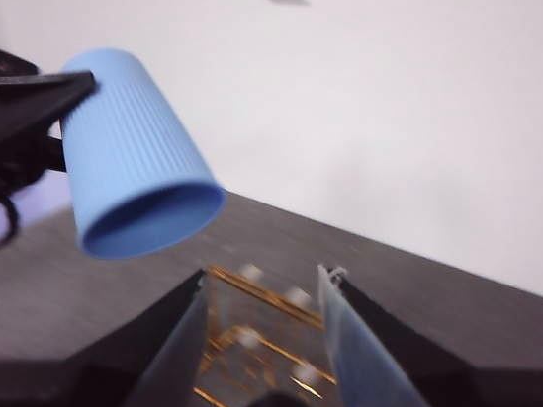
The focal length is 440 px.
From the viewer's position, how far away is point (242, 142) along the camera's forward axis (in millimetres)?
1012

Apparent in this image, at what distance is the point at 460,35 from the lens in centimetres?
67.9

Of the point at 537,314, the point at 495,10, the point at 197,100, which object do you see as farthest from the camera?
the point at 197,100

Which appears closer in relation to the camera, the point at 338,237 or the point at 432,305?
the point at 432,305

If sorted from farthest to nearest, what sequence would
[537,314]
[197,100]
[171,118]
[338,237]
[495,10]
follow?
[197,100], [338,237], [537,314], [495,10], [171,118]

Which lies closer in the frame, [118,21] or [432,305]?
[432,305]

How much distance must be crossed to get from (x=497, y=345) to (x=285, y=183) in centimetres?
51.2

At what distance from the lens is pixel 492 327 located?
2.411 ft

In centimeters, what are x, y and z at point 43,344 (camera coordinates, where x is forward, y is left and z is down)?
(68.9, 34.9, 21.5)

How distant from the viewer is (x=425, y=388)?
0.070 meters

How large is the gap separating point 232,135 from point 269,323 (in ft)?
1.510

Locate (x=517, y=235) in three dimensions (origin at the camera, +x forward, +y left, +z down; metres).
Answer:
(0.778, -0.427, 0.056)

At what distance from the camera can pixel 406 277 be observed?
2.757ft

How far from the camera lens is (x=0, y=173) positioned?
265 mm

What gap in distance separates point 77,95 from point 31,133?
0.112 ft

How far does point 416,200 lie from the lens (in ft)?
2.783

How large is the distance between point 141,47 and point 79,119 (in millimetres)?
883

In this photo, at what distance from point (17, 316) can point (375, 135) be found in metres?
0.691

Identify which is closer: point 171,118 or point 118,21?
point 171,118

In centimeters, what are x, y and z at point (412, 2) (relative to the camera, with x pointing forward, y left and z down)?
(69.2, -22.0, -31.4)

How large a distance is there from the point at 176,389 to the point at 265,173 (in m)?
0.926

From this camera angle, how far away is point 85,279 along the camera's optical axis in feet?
2.677

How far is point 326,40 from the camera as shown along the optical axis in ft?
2.603
